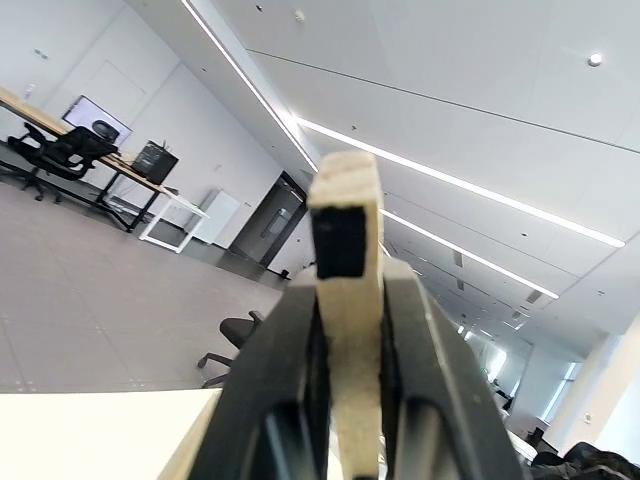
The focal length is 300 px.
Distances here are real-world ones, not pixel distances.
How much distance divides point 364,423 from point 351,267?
51 mm

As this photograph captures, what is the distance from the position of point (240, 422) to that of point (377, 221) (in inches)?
1.69

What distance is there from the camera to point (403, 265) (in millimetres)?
80

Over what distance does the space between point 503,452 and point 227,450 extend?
4.1 cm

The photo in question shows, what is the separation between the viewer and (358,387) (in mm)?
79

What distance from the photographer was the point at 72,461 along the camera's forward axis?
1.264 ft

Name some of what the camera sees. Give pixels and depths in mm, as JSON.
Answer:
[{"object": "pale wooden bar", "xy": [346, 345], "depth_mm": 73}]

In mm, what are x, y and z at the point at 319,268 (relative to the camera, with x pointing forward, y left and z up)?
(63, 2, -3)

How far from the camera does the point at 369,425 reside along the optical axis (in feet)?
0.28

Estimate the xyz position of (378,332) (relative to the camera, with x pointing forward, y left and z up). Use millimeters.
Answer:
(70, -12, -18)

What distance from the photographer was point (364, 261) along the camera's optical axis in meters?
0.06

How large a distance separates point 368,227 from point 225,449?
0.147 ft

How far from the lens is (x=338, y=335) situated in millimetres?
71

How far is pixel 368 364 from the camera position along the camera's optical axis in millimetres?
75

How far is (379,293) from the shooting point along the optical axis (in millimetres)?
66
